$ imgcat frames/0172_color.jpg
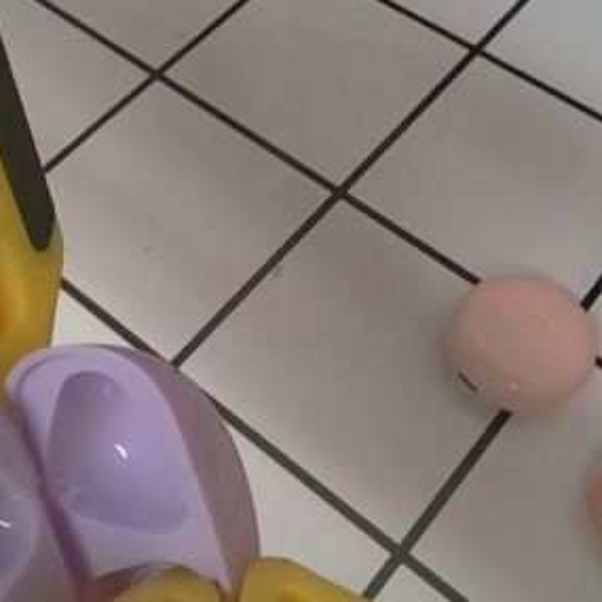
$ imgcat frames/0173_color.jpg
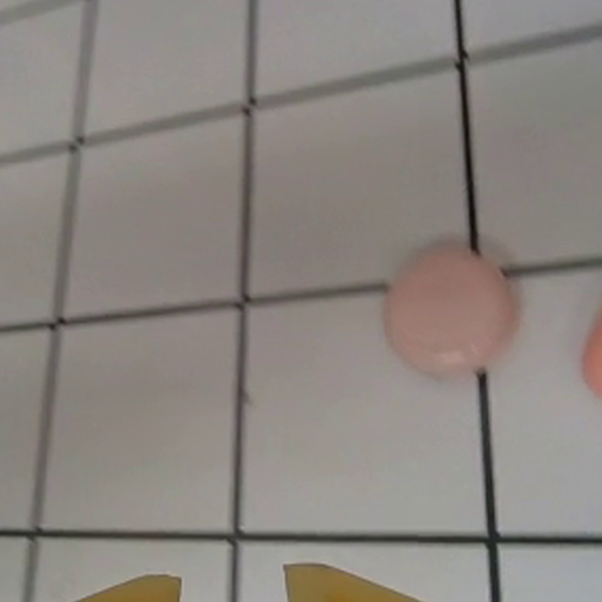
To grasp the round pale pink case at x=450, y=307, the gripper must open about 5 cm.
